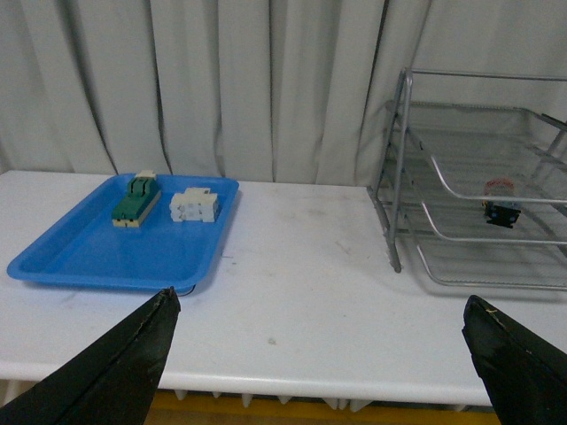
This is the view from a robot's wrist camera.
Give a pixel on a rack, and its distance along the optical axis in centimeters. Answer: x=403, y=132, 49 centimetres
Which one's nearer, the spot at x=247, y=78 or the spot at x=396, y=210? Tell me briefly. Answer: The spot at x=396, y=210, it seems.
Does this frame include the tray? Answer: yes
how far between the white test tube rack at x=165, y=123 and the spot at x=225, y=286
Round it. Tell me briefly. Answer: I can't spot any white test tube rack.
How far is the spot at x=384, y=250 located from the spot at x=17, y=319? Round it. Tell me briefly. Answer: Estimated: 51 centimetres.
